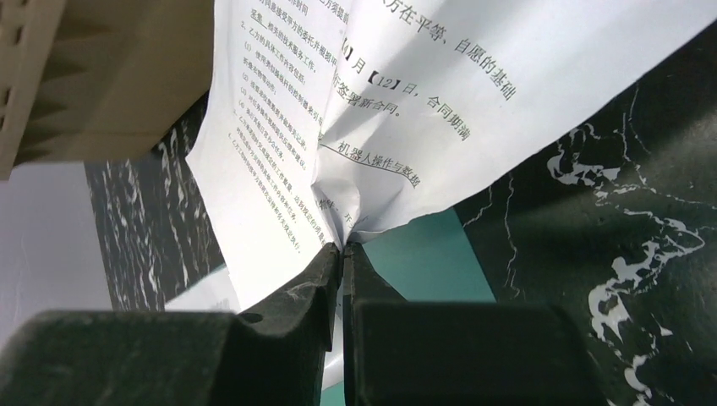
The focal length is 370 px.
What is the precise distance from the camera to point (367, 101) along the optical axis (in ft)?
0.372

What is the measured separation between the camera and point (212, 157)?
0.787 ft

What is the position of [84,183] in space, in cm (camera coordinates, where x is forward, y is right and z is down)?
(79.5, -60.1, -5.2)

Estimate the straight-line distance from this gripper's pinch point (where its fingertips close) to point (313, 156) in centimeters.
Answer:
4.7

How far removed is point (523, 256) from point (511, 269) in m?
0.010

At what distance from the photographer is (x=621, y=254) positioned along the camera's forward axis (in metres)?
0.171

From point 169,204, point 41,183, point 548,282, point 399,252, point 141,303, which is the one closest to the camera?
point 548,282

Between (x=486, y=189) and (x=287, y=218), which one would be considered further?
(x=486, y=189)

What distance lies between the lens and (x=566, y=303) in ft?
0.620

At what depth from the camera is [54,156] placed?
42.6 cm

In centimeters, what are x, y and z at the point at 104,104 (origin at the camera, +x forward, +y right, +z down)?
(35.1, -24.7, -9.9)

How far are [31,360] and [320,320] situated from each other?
68mm

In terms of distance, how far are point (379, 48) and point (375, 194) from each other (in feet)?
0.174

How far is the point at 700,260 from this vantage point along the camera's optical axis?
0.505 ft

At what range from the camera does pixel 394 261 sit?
0.848 feet

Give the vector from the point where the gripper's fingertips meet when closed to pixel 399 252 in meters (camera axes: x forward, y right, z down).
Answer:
(0.106, 0.036, 0.014)

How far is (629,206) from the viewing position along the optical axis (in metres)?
0.168

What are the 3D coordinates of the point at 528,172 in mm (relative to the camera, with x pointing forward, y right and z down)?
(195, 91, -19)

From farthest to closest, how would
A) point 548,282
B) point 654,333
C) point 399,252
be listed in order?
1. point 399,252
2. point 548,282
3. point 654,333

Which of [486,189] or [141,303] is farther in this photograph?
[141,303]

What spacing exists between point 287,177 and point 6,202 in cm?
82.3

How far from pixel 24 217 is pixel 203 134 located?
2.380 feet

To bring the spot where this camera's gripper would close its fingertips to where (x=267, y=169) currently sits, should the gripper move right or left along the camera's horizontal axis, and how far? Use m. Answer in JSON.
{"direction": "left", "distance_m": 0.042}

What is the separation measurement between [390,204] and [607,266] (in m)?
0.118

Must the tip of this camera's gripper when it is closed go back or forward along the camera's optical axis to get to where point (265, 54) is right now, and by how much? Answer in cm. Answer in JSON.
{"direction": "forward", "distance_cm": 2.7}

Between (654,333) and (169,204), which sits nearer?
(654,333)

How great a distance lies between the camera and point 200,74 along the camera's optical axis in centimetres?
34.8
